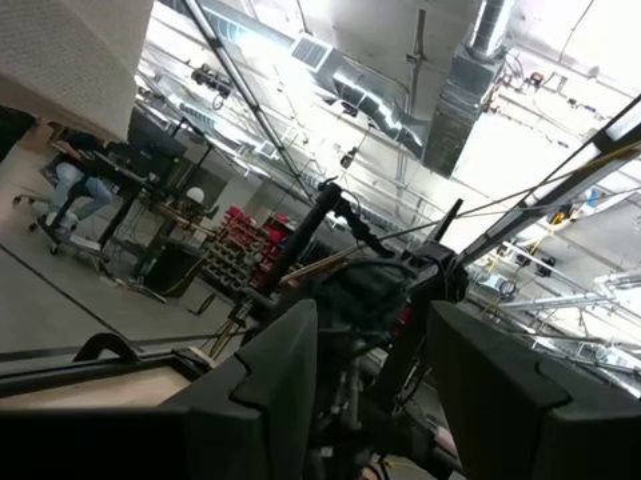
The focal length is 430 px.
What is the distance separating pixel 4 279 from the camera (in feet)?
9.187

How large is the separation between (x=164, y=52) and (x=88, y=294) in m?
3.383

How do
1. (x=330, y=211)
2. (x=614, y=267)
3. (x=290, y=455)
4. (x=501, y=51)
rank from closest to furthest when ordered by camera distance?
(x=290, y=455), (x=330, y=211), (x=501, y=51), (x=614, y=267)

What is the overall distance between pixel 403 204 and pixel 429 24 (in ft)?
8.008

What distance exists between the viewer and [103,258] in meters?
4.062

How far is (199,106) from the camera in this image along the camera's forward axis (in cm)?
548.8

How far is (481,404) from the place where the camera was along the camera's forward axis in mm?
74

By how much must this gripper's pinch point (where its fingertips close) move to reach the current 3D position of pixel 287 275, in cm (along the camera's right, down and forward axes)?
(-12.1, 9.7, 132.5)

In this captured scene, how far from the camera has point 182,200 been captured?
498.1 centimetres

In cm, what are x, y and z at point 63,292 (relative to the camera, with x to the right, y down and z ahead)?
(-182.1, 37.4, 310.4)

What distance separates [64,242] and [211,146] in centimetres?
214.9

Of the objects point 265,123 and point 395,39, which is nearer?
point 395,39

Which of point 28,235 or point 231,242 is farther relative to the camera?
point 231,242

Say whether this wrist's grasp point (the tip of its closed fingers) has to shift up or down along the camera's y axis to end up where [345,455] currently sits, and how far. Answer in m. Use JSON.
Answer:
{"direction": "down", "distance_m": 0.184}

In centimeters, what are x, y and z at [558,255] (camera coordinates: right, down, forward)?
(267.5, 17.2, 473.7)

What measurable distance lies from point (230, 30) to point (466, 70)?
102.25 inches

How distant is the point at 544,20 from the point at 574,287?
10.614 feet

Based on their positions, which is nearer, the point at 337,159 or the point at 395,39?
the point at 395,39

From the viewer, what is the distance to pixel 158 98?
551.2cm

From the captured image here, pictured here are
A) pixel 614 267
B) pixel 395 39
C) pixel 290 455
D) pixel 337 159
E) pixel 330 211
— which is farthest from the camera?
pixel 337 159

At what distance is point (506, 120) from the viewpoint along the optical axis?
3.411m

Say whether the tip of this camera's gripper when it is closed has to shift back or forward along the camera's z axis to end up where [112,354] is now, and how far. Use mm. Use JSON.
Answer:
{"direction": "forward", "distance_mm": 577}

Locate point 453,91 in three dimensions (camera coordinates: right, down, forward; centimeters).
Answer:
(96.9, -108.4, 311.7)

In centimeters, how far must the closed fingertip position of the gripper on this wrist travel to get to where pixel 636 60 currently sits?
302.7

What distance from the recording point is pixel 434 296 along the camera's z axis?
65.1cm

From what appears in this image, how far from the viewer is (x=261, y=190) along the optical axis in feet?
17.719

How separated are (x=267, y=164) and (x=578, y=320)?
4049mm
